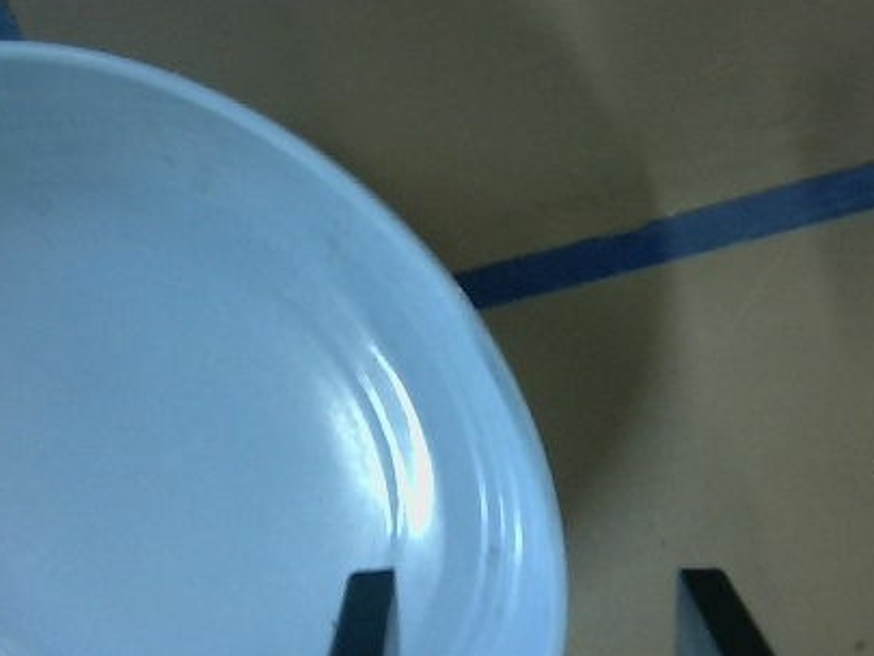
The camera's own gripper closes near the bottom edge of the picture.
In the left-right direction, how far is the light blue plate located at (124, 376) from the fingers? Left: 9.1 cm.
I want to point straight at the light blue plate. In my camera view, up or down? Up.
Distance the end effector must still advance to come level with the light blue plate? 7.6 cm.
